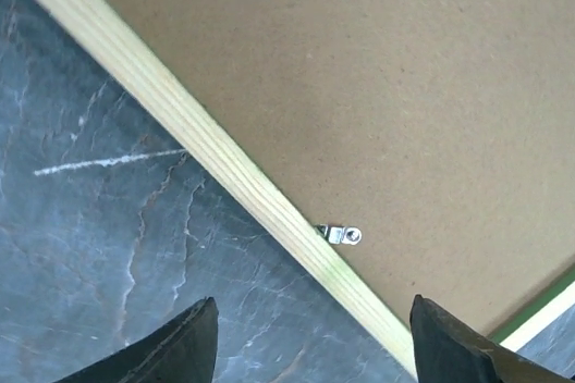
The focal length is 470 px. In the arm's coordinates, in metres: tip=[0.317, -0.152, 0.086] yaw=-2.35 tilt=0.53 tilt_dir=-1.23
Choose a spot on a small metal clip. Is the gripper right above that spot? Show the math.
Small metal clip: pixel (338, 234)
Spot straight below the gripper: (279, 234)
Gap right in the picture ≈ 0.028 m
Gap up in the picture ≈ -0.004 m
Picture right, in the arm's axes = (cos(yaw), sin(yaw)) = (cos(-2.35), sin(-2.35)) = (-0.703, -0.711)
Picture up, in the arm's axes = (-sin(yaw), cos(yaw)) = (0.711, -0.703)
Move = gap right * picture right + gap up * picture up = 0.028 * (-0.703, -0.711) + (-0.004) * (0.711, -0.703) = (-0.023, -0.017) m
Goal = tip + move = (0.317, -0.152) + (-0.023, -0.017) = (0.294, -0.169) m
Length of the move = sqrt((-0.023)^2 + (-0.017)^2) = 0.029 m
Lined up (within 0.02 m)? 0.029 >= 0.02, so no
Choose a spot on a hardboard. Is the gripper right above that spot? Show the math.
Hardboard: pixel (456, 118)
Spot straight below the gripper: (279, 234)
Gap right in the picture ≈ 0.082 m
Gap up in the picture ≈ 0.047 m
Picture right, in the arm's axes = (cos(yaw), sin(yaw)) = (cos(-2.35), sin(-2.35)) = (-0.703, -0.711)
Picture up, in the arm's axes = (-sin(yaw), cos(yaw)) = (0.711, -0.703)
Move = gap right * picture right + gap up * picture up = 0.082 * (-0.703, -0.711) + 0.047 * (0.711, -0.703) = (-0.024, -0.091) m
Goal = tip + move = (0.317, -0.152) + (-0.024, -0.091) = (0.293, -0.243) m
Length of the move = sqrt((-0.024)^2 + (-0.091)^2) = 0.094 m
Lined up (within 0.02 m)? 0.094 >= 0.02, so no
